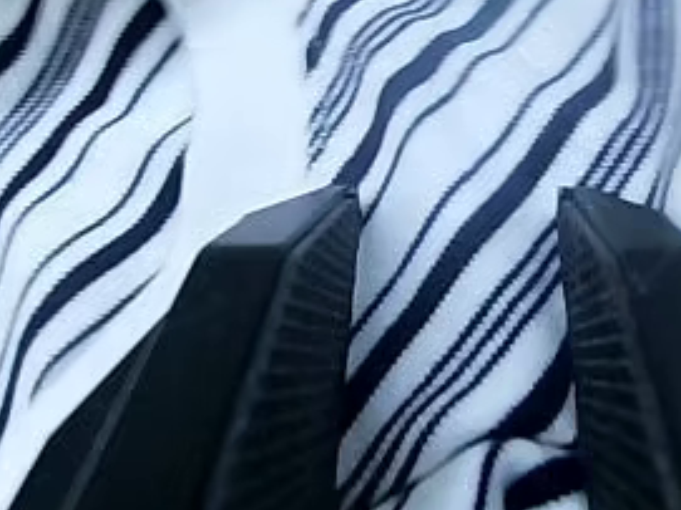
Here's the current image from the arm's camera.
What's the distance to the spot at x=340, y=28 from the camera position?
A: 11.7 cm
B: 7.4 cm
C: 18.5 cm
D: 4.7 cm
A
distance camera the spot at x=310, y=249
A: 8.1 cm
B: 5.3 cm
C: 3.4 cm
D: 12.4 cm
A
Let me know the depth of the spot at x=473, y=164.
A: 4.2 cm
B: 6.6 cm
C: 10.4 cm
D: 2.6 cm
C
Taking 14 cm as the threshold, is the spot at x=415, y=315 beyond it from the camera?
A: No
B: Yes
A
